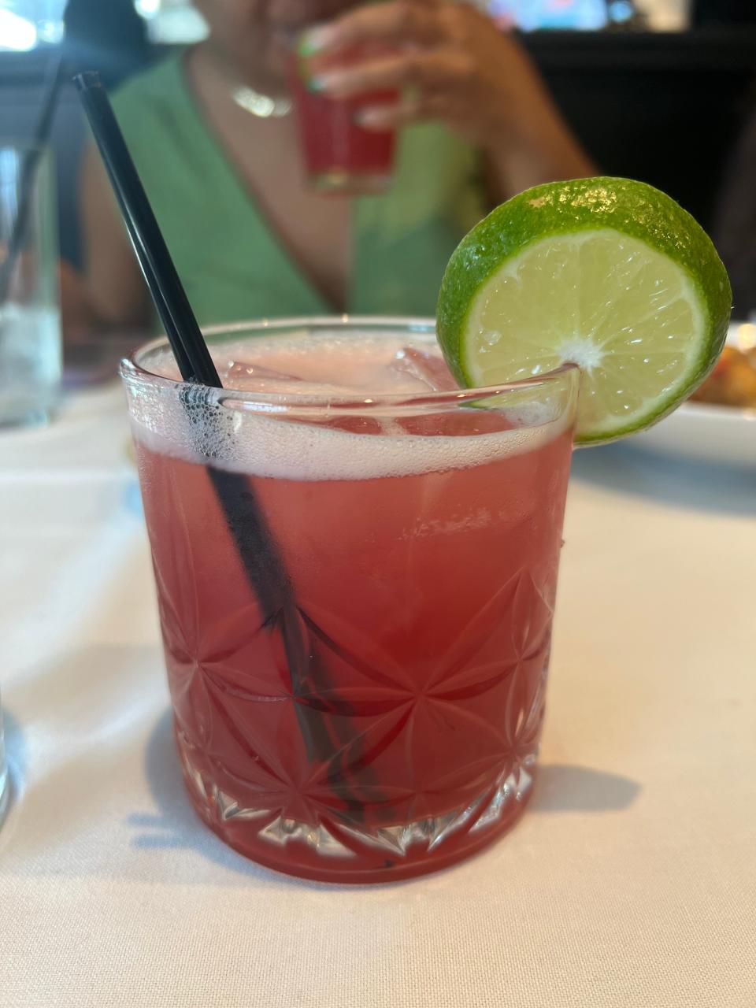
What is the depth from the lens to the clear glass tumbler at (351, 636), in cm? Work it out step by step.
Edges: (347, 317), (347, 884)
Physical span parallel to the image plane ~ 10.0 cm
Apparent span = 884 - 317 = 567 px
Focal length ~ 770 px
Depth = focal length * physical span / apparent span = 770 * 10.0 / 567 = 13.6 cm
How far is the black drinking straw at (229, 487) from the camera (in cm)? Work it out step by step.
Edges: (87, 73), (329, 750)
Physical span parallel to the image plane ~ 12.7 cm
Apparent span = sqrt((329 - 87)**2 + (750 - 73)**2) = 719 px
Depth = focal length * physical span / apparent span = 770 * 12.7 / 719 = 13.6 cm
